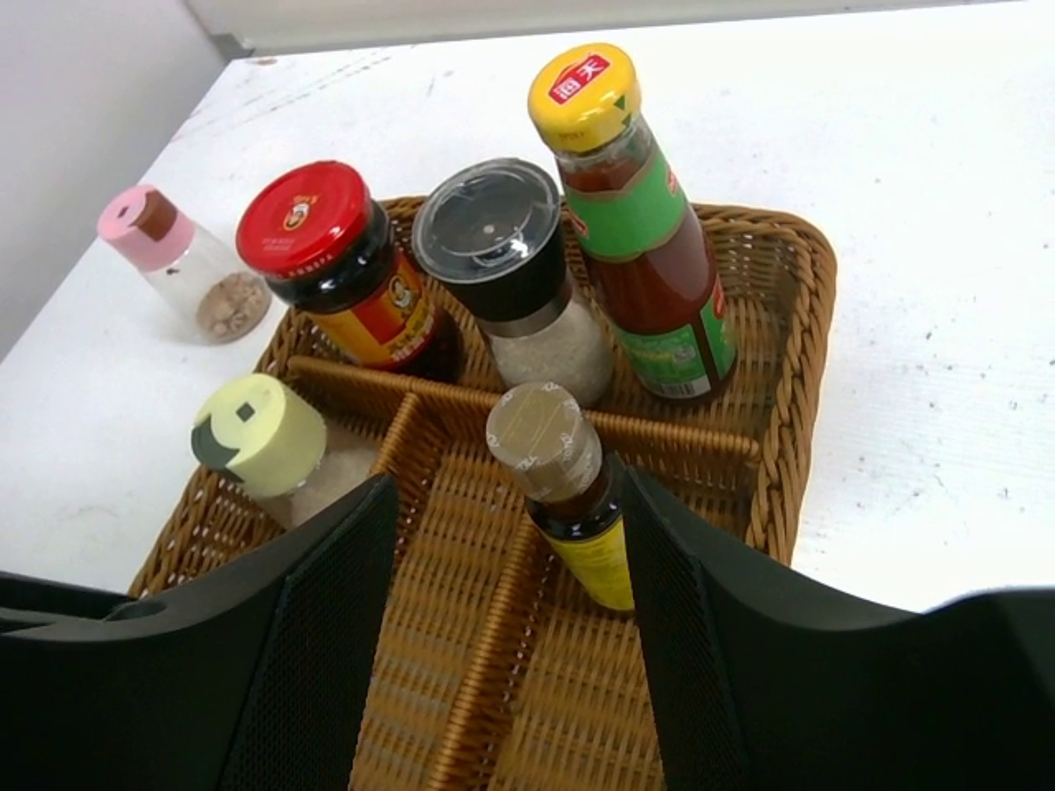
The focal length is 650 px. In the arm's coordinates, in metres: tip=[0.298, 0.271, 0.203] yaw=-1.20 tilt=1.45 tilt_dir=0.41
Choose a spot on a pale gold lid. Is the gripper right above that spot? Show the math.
Pale gold lid: at (539, 435)
Where the gripper would land: (641, 648)
Error right in the image ≈ 0.001 m
Error up in the image ≈ 0.025 m
Image right, in the arm's axes = (cos(yaw), sin(yaw)) = (cos(-1.20), sin(-1.20)) = (0.362, -0.932)
Image up, in the arm's axes = (-sin(yaw), cos(yaw)) = (0.932, 0.362)
Move = error right × image right + error up × image up = 0.001 × (0.362, -0.932) + 0.025 × (0.932, 0.362) = (0.024, 0.008) m
Goal = tip + move = (0.298, 0.271) + (0.024, 0.008) = (0.322, 0.279) m
Distance to move = √(0.024² + 0.008²) = 0.025 m
Lined up (within 0.02 m)? 0.025 ≥ 0.02, so no
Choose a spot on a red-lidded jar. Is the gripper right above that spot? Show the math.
Red-lidded jar: at (317, 234)
Where the gripper would land: (641, 648)
Error right in the image ≈ -0.101 m
Error up in the image ≈ 0.149 m
Image right, in the arm's axes = (cos(yaw), sin(yaw)) = (cos(-1.20), sin(-1.20)) = (0.362, -0.932)
Image up, in the arm's axes = (-sin(yaw), cos(yaw)) = (0.932, 0.362)
Move = error right × image right + error up × image up = -0.101 × (0.362, -0.932) + 0.149 × (0.932, 0.362) = (0.102, 0.148) m
Goal = tip + move = (0.298, 0.271) + (0.102, 0.148) = (0.400, 0.419) m
Distance to move = √(0.102² + 0.148²) = 0.180 m
Lined up (within 0.02 m)? 0.180 ≥ 0.02, so no
